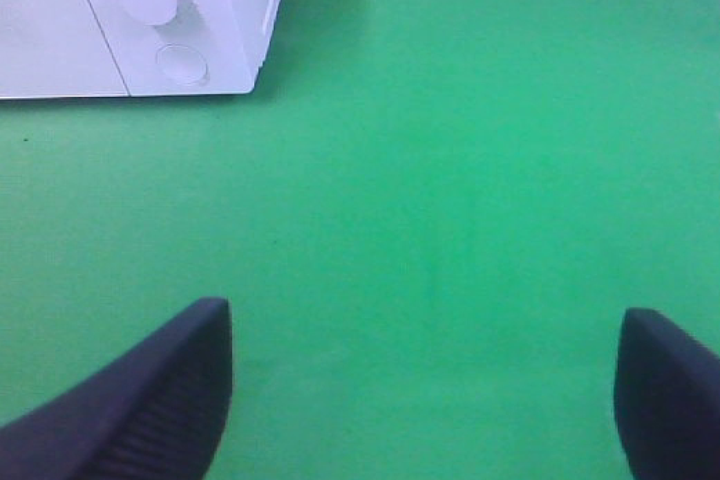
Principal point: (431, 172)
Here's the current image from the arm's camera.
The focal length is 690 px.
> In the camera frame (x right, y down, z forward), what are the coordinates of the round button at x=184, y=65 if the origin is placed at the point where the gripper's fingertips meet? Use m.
(-0.175, -0.106, 0.370)
